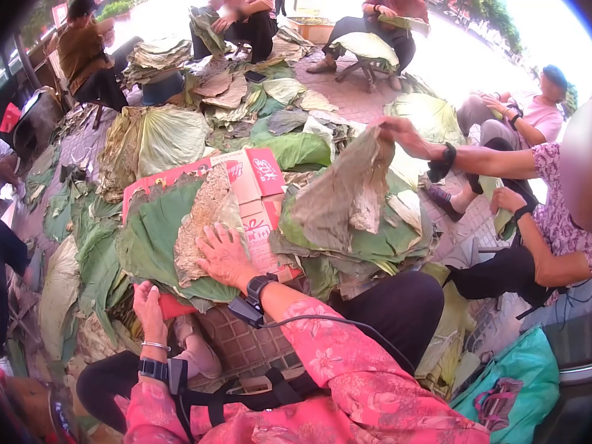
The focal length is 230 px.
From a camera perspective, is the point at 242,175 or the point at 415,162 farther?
the point at 415,162

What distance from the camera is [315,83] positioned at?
1235 mm

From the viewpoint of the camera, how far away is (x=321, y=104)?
105.7 centimetres

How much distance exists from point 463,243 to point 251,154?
0.96 m

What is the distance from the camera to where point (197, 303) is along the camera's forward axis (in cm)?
40.9

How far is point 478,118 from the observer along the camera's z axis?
86.6cm

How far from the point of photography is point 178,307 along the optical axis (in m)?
0.42

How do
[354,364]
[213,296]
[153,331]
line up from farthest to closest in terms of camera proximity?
[213,296] → [153,331] → [354,364]

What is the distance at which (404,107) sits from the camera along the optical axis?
1.03 meters

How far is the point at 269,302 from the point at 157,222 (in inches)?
13.03

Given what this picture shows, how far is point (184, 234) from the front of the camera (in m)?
0.49

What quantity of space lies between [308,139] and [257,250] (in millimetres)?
436

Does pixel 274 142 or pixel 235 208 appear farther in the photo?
pixel 274 142

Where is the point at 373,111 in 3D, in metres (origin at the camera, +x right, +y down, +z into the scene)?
(0.439, -0.636, 1.137)

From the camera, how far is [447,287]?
0.54 m

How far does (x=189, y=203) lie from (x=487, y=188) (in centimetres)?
97.3

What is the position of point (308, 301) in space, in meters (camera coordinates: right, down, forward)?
(0.020, 0.126, 0.345)

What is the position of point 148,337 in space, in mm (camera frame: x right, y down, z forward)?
(-270, 206, 307)

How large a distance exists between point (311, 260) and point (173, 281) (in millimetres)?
311

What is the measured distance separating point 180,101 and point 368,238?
1.25 meters

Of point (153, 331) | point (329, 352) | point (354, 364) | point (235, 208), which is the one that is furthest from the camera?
point (235, 208)

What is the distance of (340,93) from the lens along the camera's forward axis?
3.932 feet

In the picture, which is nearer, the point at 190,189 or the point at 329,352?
the point at 329,352
